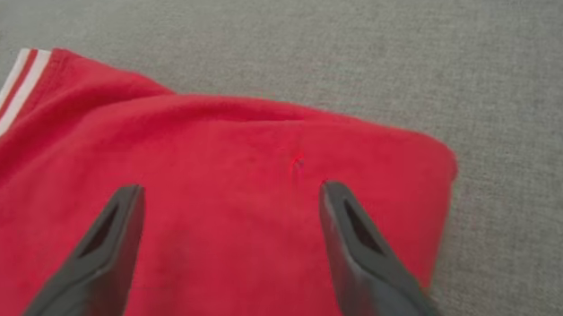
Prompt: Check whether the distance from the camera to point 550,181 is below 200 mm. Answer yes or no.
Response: Yes

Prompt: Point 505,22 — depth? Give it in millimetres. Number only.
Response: 202

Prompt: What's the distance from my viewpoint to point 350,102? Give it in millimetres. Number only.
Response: 186

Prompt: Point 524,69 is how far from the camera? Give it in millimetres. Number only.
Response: 178

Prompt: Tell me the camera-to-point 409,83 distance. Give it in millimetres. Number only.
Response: 187

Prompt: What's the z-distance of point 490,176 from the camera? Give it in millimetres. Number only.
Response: 147

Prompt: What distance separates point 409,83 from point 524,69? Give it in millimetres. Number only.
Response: 42

